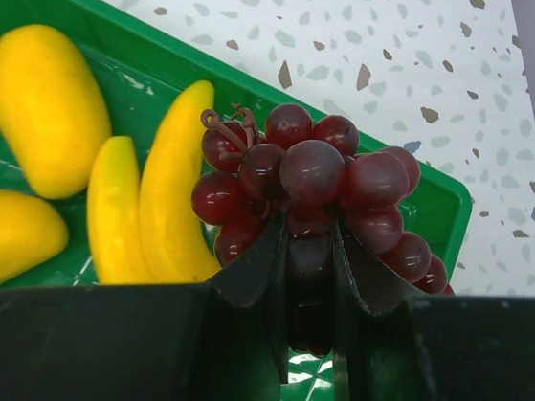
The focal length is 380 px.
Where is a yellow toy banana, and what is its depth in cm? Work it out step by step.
Position in the image: (113, 231)
Edge pixels: (87, 215), (138, 209)
Size in the image = √((138 − 87)² + (215 − 209)²) = 51 px
Physical size ≈ 3.0 cm
Depth = focal length × physical size ÷ size in the image = 380 × 3.0 ÷ 51 = 22.4 cm
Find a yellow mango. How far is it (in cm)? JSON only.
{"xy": [54, 114], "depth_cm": 23.5}
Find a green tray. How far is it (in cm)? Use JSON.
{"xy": [141, 66], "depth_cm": 29.4}
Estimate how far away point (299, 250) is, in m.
0.109
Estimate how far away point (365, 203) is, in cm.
13.1
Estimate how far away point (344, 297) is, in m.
0.071
